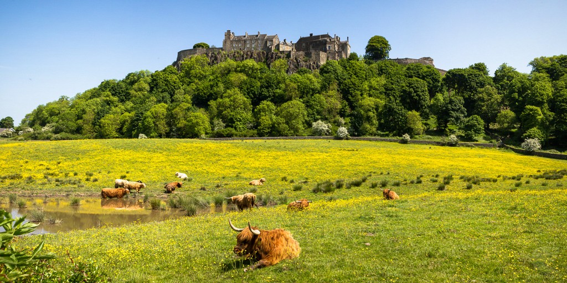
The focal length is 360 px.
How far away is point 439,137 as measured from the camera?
229 feet

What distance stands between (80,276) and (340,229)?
29.8 ft

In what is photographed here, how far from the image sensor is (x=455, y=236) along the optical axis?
1123cm

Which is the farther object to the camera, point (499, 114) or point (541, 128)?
point (499, 114)

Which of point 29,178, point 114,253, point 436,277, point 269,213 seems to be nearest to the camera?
point 436,277

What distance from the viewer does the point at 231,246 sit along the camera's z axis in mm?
11125

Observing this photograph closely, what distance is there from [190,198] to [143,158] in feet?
70.9

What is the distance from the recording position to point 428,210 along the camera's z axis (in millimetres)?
15539

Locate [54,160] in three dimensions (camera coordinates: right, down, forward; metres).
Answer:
(-24.53, 2.05, 38.50)

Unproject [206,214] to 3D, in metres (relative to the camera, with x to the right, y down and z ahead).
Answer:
(-3.98, 3.78, 18.66)

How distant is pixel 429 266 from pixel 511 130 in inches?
3023

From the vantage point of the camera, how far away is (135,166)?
1464 inches

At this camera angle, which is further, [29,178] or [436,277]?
[29,178]

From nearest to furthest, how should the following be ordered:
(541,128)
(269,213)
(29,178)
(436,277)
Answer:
(436,277), (269,213), (29,178), (541,128)

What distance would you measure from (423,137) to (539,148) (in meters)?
18.6

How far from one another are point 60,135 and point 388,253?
275 feet

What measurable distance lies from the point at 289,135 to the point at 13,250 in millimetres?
66822

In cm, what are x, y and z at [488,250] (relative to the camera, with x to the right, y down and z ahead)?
(558, 297, 980)

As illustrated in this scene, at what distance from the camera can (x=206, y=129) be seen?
72.8 metres

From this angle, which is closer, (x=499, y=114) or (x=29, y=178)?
(x=29, y=178)

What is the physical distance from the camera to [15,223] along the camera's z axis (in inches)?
162

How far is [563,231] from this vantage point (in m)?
11.0

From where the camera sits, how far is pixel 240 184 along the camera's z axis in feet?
96.6
